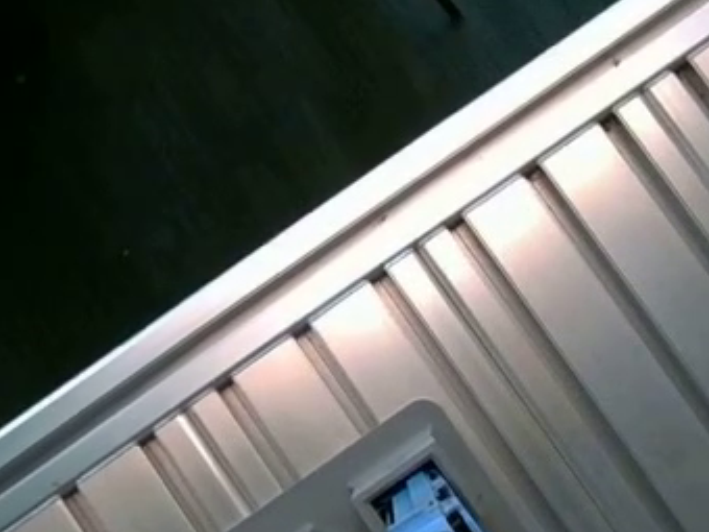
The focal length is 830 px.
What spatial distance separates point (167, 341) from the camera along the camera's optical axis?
34.7cm

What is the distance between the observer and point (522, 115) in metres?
0.356

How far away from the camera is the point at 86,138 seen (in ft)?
3.882

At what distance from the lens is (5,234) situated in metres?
1.170

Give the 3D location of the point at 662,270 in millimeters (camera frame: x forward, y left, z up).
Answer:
(343, -129, -2)

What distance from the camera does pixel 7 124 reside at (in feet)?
3.913

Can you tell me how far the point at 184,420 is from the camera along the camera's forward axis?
1.129 feet

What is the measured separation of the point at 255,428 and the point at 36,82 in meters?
1.002

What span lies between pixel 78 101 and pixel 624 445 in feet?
3.408

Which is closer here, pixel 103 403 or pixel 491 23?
pixel 103 403

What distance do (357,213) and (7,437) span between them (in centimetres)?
17.3

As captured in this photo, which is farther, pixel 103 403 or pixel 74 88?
pixel 74 88

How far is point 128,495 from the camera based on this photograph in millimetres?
340

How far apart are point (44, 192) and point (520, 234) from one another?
0.972 meters

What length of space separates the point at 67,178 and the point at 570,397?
0.986 meters

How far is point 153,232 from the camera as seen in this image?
1.153 metres

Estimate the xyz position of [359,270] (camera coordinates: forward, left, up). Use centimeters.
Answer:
(34.9, -0.2, -0.2)

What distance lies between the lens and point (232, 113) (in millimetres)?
1173

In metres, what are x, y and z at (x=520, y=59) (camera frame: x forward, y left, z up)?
(1.146, -0.228, 0.282)

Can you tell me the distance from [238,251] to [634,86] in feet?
2.731

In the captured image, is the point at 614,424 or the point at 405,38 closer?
the point at 614,424
